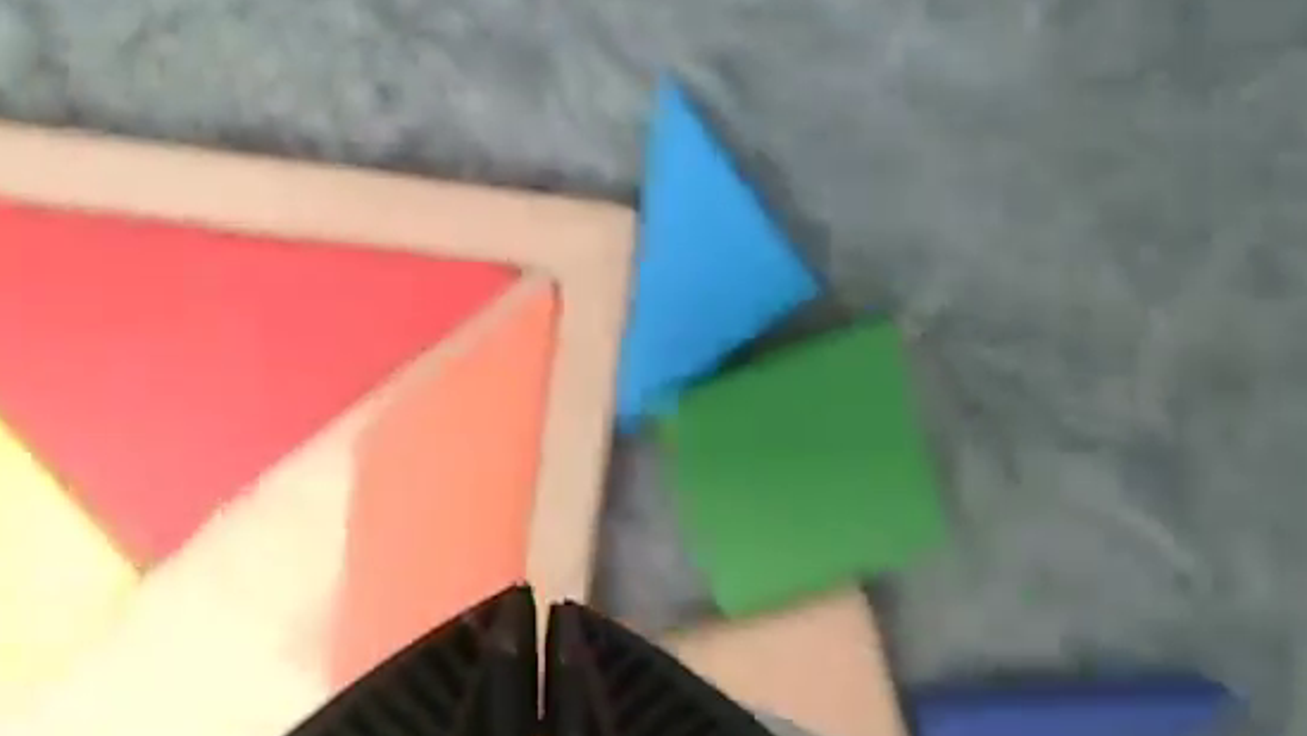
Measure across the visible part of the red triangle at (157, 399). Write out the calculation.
Physical span ~ 5.0 cm
Opposite edges: (136, 563), (180, 225)
Apparent span = sqrt((180 - 136)**2 + (563 - 225)**2) = 341 px
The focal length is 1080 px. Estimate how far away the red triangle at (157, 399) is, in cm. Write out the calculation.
Depth = focal length * physical span / apparent span = 1080 * 5.0 / 341 = 15.8 cm
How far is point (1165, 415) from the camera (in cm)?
16.1
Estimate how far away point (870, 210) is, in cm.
15.5
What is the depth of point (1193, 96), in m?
0.150
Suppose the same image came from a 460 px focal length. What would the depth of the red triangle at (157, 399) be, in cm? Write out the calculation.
Depth = focal length * physical span / apparent span = 460 * 5.0 / 341 = 6.7 cm
